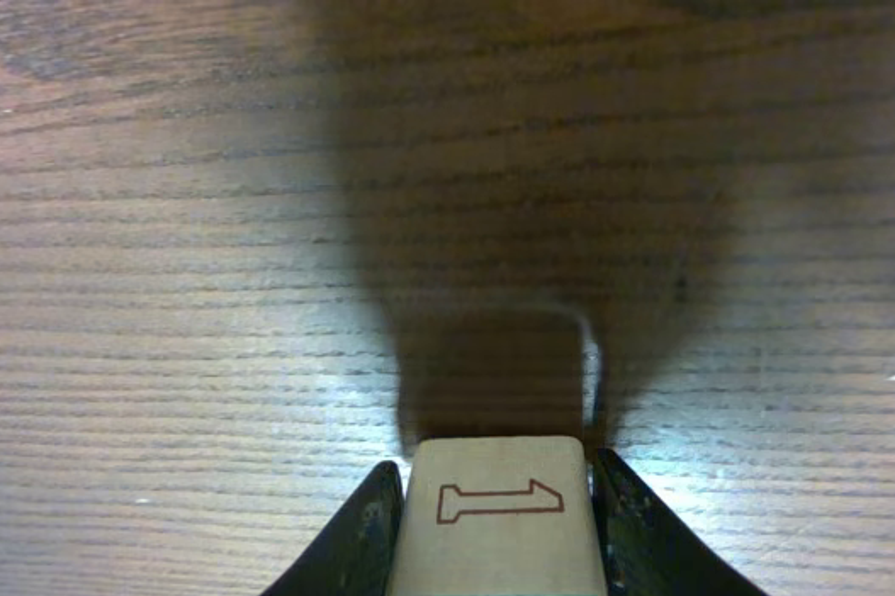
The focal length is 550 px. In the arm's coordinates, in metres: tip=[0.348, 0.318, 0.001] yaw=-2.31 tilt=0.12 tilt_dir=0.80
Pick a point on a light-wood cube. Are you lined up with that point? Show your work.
Light-wood cube: at (493, 500)
Where the gripper would land: (488, 471)
Offset right in the image: about 0.003 m
Offset up in the image: about 0.009 m (as if seen from straight overhead; perspective puts the point's pixel below the landing spot)
Image right, in the arm's axes = (cos(yaw), sin(yaw)) = (cos(-2.31), sin(-2.31)) = (-0.674, -0.739)
Image up, in the arm's axes = (-sin(yaw), cos(yaw)) = (0.739, -0.674)
Move = offset right * image right + offset up * image up = 0.003 * (-0.674, -0.739) + 0.009 * (0.739, -0.674) = (0.005, -0.008) m
Goal = tip + move = (0.348, 0.318) + (0.005, -0.008) = (0.353, 0.310) m
Length of the move = sqrt(0.005^2 + (-0.008)^2) = 0.009 m
Lined up (within 0.02 m)? 0.009 < 0.02, so yes
